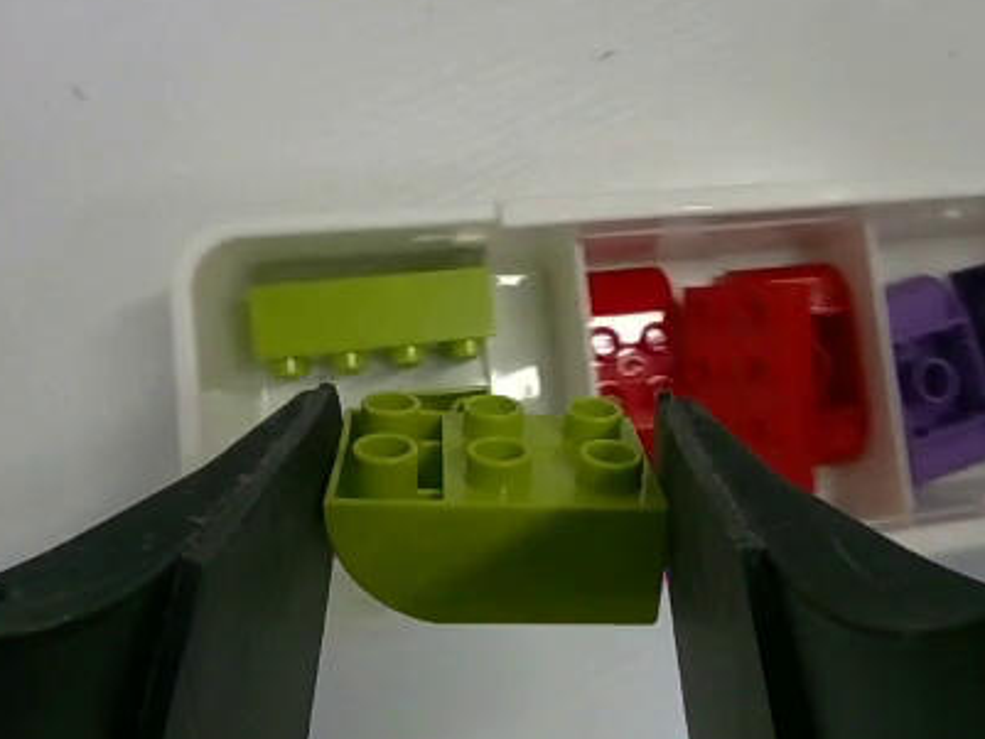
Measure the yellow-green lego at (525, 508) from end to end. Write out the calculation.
True span ≈ 4.5 cm
Edge pixels: (325, 508), (664, 508)
Apparent span = 664 − 325 = 339 px
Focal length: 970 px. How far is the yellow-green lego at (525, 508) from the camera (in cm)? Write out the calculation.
Depth = focal length × true span / apparent span = 970 × 4.5 / 339 = 12.9 cm
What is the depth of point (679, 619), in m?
0.13
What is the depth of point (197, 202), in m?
0.28
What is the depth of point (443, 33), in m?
0.30
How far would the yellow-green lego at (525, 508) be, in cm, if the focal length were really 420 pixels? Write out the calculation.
Depth = focal length × true span / apparent span = 420 × 4.5 / 339 = 5.6 cm
